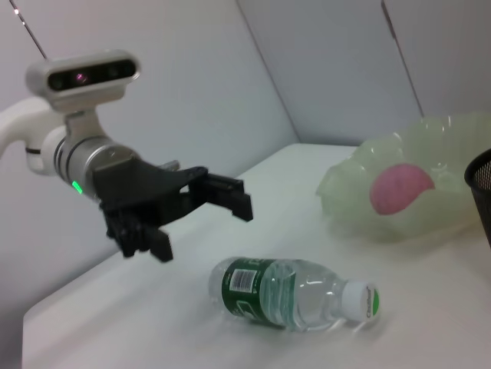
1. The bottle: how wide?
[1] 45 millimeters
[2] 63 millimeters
[2]
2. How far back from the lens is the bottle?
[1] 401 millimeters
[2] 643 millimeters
[1]
